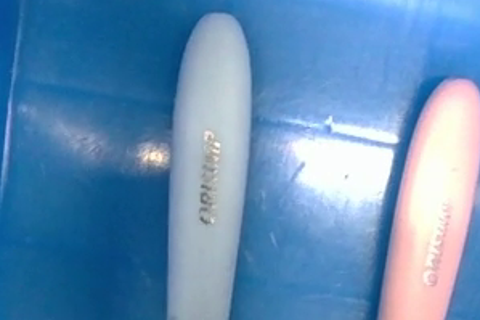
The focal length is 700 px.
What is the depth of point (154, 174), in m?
0.146
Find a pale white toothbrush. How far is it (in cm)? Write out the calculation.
Position in the image: (211, 143)
Endpoints: (167, 309), (228, 314)
Size in pixels = √((228 − 167)² + (314 − 309)²) = 61 px
True size ≈ 1.3 cm
Depth = focal length × true size ÷ size in pixels = 700 × 1.3 ÷ 61 = 14.9 cm
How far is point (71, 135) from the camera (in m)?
0.144
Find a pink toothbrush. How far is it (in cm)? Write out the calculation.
Position in the image: (432, 211)
Endpoints: (383, 277), (451, 292)
Size in pixels = √((451 − 383)² + (292 − 277)²) = 70 px
True size ≈ 1.4 cm
Depth = focal length × true size ÷ size in pixels = 700 × 1.4 ÷ 70 = 14.0 cm
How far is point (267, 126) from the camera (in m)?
0.143
